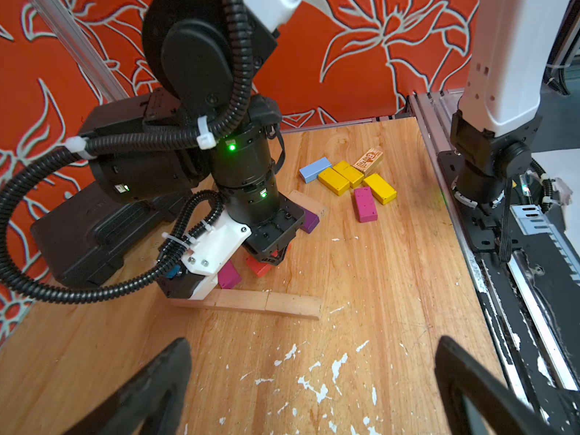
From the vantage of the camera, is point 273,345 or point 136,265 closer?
point 273,345

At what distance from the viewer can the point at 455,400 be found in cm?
8.0

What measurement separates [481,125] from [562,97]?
0.422 metres

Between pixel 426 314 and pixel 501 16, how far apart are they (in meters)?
0.301

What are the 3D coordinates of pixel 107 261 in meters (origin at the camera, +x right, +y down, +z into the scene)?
(-0.304, 0.068, 0.447)

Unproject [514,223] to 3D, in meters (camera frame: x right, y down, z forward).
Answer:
(0.327, 0.009, 0.329)

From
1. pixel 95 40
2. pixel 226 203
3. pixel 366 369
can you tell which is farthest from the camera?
pixel 95 40

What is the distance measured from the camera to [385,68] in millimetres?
548

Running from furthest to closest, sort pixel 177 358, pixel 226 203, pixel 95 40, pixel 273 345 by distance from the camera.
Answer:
pixel 95 40 > pixel 273 345 > pixel 226 203 > pixel 177 358

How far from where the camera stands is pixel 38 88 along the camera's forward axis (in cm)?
52.9

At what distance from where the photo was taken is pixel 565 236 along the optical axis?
0.305 metres

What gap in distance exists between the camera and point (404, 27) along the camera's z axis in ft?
1.588

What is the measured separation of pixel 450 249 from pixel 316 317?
0.696ft

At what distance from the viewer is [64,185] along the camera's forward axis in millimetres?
566

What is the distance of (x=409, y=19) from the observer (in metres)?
0.473

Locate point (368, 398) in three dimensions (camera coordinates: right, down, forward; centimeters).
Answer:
(8.8, 18.7, 27.0)

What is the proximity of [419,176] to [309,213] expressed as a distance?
0.697 feet

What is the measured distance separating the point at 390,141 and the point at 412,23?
9.13 inches

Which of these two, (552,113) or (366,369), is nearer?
(366,369)

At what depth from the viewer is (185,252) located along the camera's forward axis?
254 millimetres

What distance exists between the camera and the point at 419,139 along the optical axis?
1.574 feet

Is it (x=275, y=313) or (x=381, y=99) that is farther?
(x=381, y=99)

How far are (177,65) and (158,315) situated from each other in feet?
1.156
